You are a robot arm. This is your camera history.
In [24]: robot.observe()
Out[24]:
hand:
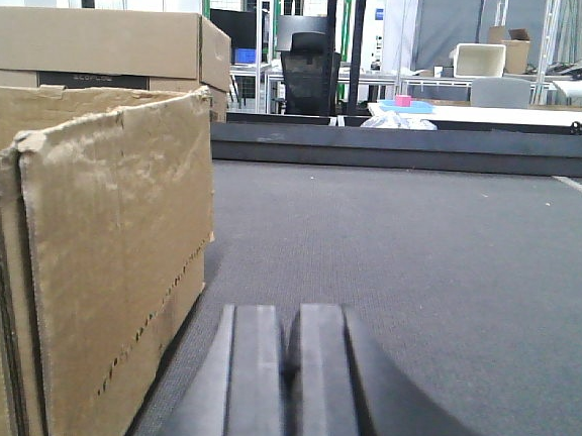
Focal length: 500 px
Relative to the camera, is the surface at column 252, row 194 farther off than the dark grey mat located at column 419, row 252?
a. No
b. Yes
b
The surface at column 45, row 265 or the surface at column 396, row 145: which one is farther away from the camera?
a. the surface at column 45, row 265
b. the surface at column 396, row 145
b
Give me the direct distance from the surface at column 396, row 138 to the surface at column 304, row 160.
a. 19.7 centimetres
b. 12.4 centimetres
a
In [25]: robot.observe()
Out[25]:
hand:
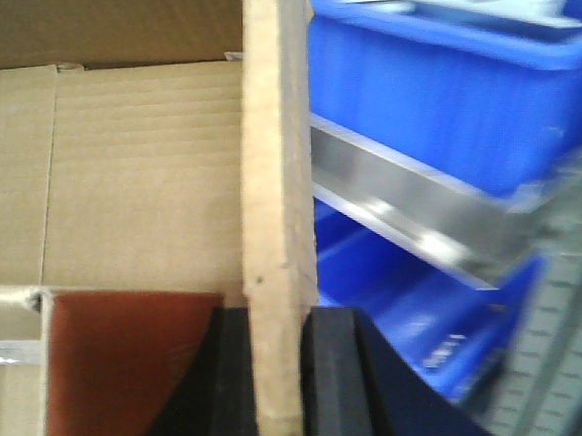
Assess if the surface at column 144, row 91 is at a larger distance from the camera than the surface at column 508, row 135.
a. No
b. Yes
a
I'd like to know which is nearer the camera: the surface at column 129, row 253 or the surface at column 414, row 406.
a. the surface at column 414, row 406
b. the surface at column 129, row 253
a
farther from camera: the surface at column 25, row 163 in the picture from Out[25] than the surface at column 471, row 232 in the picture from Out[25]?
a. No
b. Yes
a
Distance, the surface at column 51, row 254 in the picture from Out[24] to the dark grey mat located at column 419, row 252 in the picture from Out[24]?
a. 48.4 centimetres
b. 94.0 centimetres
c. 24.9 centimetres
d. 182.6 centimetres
a
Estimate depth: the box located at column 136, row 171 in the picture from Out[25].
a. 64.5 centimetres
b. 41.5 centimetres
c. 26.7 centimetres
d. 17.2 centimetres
c
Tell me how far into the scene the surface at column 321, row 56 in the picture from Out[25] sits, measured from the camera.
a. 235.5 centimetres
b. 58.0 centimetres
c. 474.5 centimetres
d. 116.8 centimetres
b
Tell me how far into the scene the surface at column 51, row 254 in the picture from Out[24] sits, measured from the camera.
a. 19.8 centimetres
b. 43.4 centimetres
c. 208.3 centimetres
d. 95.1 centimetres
a
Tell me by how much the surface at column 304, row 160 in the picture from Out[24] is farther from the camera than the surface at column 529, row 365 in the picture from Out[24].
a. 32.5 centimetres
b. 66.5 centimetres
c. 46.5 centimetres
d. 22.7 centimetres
b
